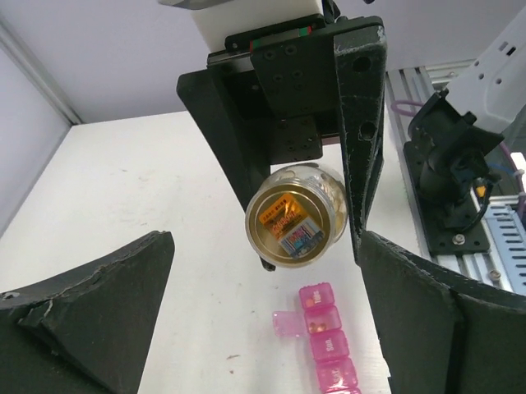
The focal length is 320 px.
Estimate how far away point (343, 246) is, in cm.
43.5
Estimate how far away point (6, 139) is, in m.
0.63
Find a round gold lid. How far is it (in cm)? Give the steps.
Pixel: (274, 234)
Edge pixels: (246, 225), (330, 225)
Apparent size = 330 − 246 = 84 px
Physical size ≈ 3.8 cm
Distance from the camera = focal length × physical size ÷ apparent size = 320 × 3.8 ÷ 84 = 14.5 cm
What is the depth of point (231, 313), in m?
0.41
